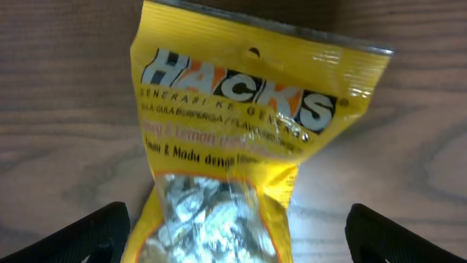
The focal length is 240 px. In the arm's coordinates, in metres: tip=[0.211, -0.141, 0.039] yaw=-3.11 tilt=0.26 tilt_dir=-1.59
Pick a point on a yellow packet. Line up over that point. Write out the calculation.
Yellow packet: at (255, 86)
Where the gripper would land: (232, 200)
Error right in the image: about 0.010 m
Error up in the image: about 0.051 m
Image right, in the arm's axes = (cos(yaw), sin(yaw)) = (cos(-3.11), sin(-3.11)) = (-1.000, -0.032)
Image up, in the arm's axes = (-sin(yaw), cos(yaw)) = (0.032, -1.000)
Move = error right * image right + error up * image up = 0.010 * (-1.000, -0.032) + 0.051 * (0.032, -1.000) = (-0.008, -0.051) m
Target = tip + move = (0.211, -0.141) + (-0.008, -0.051) = (0.203, -0.192) m
Length of the move = sqrt((-0.008)^2 + (-0.051)^2) = 0.052 m
Already lined up (within 0.02 m)? 0.052 >= 0.02, so no
